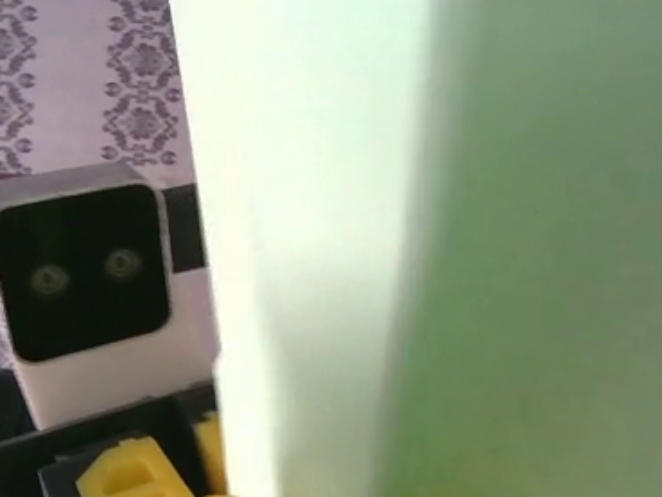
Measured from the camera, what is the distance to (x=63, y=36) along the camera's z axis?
57.3 cm

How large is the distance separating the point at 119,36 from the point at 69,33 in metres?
0.041

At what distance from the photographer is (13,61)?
55.8 centimetres

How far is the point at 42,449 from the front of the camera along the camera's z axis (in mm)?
157

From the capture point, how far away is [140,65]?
603 mm

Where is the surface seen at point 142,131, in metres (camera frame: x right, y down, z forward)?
(-0.166, -0.102, 0.613)

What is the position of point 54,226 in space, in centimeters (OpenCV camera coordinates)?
(-6.0, -0.5, 15.0)

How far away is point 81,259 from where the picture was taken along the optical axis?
0.155 meters

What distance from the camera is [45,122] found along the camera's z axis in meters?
0.577

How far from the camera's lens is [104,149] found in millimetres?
601

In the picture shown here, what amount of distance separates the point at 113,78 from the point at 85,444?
490mm

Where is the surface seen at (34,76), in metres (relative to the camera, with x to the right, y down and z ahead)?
(-0.244, -0.142, 0.568)

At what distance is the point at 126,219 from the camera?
158mm

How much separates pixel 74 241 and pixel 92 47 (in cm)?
48.4

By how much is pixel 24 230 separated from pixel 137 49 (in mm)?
493

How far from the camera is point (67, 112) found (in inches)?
22.98
